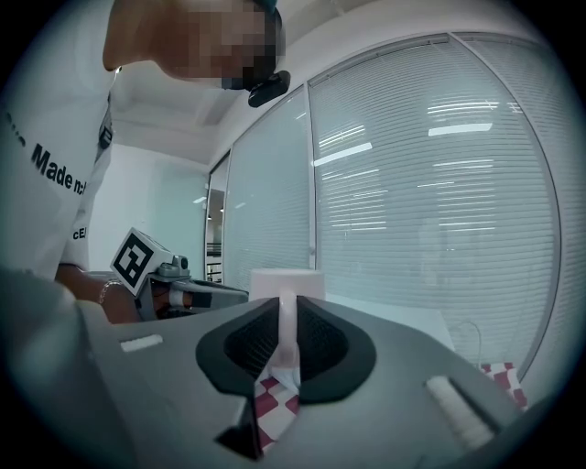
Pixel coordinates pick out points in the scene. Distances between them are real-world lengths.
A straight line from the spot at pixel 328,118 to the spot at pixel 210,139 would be 287 centimetres long.
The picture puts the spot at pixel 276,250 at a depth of 87 centimetres.
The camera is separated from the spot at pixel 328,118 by 70 centimetres.
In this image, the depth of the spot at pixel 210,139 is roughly 234 centimetres.
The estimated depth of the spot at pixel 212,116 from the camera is 211 centimetres.
